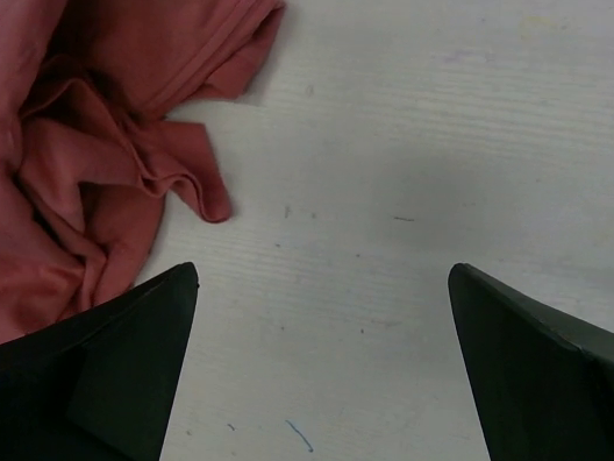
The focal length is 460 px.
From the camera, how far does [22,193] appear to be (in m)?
0.216

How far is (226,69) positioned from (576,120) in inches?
6.73

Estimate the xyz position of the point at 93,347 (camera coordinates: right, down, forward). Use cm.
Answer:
(-3.9, 2.1, 8.6)

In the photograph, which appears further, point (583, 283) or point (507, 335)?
point (583, 283)

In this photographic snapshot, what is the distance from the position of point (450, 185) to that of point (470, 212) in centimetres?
1.6

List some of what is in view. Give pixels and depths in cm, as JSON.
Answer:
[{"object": "shirt", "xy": [73, 177], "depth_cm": 20.9}]

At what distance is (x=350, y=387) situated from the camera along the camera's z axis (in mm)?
259

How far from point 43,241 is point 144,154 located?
0.222 feet

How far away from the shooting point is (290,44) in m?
0.235

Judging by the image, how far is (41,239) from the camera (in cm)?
23.6

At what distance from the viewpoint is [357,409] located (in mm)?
261

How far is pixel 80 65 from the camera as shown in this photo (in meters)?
0.236

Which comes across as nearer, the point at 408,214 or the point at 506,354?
the point at 506,354

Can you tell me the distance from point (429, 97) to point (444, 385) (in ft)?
0.495

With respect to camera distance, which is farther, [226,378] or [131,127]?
[226,378]

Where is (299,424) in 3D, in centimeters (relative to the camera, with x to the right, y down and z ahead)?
(-0.4, 11.5, 27.3)

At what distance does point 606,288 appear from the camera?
21.1 centimetres

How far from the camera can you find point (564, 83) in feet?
0.659
